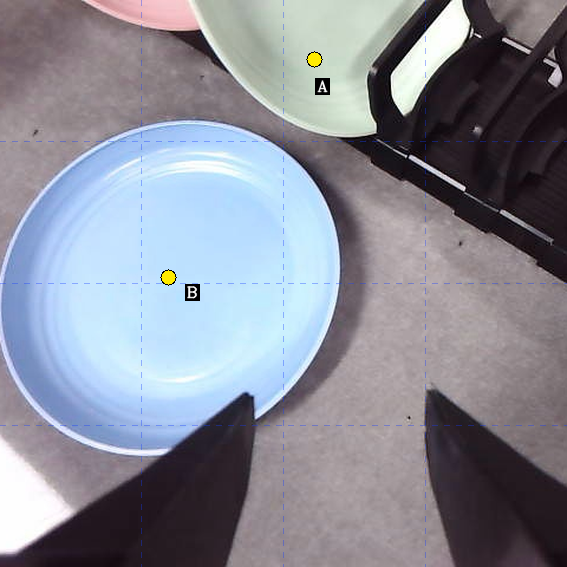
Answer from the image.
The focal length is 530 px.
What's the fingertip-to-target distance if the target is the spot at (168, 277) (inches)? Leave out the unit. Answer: 9.0
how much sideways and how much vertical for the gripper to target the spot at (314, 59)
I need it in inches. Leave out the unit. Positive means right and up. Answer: (-0.5, 3.2)
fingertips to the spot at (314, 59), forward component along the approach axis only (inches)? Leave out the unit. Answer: 9.1
